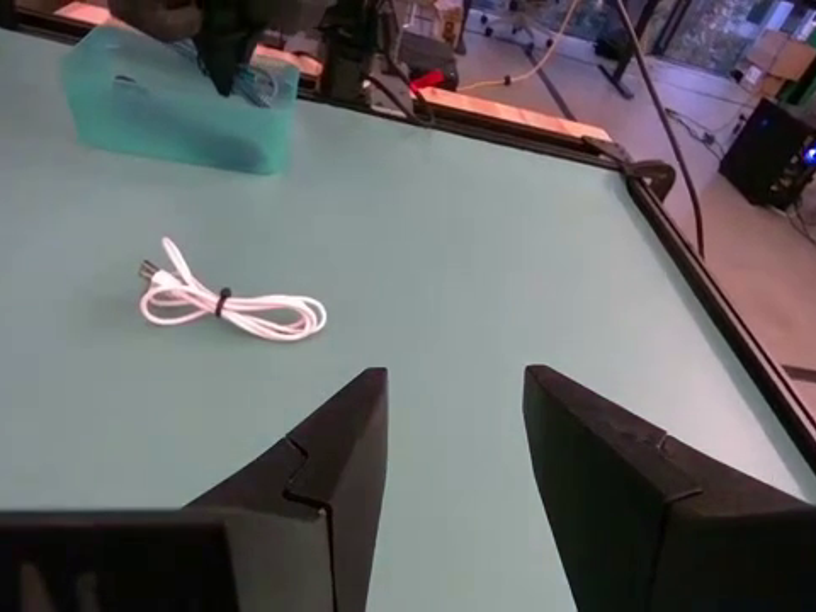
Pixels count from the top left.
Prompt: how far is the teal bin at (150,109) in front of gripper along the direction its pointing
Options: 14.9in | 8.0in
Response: 14.9in

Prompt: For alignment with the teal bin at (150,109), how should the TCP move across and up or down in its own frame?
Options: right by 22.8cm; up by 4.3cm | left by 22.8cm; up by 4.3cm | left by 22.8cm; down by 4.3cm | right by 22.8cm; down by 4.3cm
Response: left by 22.8cm; up by 4.3cm

